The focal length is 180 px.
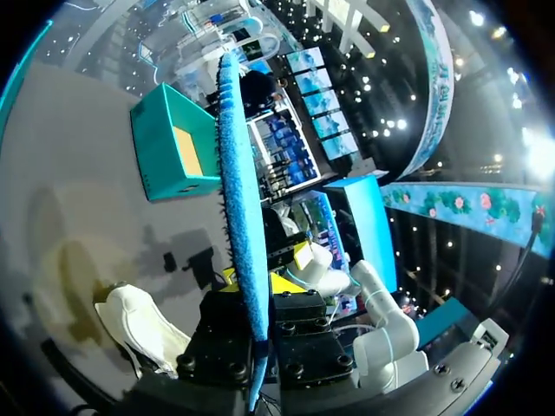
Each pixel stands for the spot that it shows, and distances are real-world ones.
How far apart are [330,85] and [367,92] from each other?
1440 mm

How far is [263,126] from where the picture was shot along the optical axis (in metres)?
5.892

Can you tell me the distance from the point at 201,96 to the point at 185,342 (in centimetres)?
432.0

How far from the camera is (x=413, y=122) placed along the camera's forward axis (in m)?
3.279

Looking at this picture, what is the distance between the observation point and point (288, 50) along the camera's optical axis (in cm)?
504.1

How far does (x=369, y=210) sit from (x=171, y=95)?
8.431ft

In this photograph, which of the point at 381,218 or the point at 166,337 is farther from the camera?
the point at 381,218

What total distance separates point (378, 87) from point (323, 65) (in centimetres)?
244.3

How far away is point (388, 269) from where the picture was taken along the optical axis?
2.344m

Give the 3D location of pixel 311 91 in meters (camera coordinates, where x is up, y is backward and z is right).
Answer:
(4.080, -5.418, 1.406)

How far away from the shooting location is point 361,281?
61.1cm

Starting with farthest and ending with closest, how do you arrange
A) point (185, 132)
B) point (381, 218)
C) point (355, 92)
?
point (355, 92) > point (381, 218) > point (185, 132)

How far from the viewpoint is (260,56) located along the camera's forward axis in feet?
15.466

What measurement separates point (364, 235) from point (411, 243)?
3774 millimetres

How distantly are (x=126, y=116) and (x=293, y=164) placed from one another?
19.141ft

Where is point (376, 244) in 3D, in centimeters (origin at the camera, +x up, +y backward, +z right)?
(-55.1, -235.1, 154.7)

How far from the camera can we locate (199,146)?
719 millimetres

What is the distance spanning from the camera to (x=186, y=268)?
1.473 feet

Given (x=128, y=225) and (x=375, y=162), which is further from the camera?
(x=375, y=162)

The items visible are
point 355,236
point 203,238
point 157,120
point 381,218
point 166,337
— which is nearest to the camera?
point 166,337

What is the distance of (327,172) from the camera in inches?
231.08

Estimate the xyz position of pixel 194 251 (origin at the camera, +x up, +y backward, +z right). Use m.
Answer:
(-0.135, -0.516, -0.235)
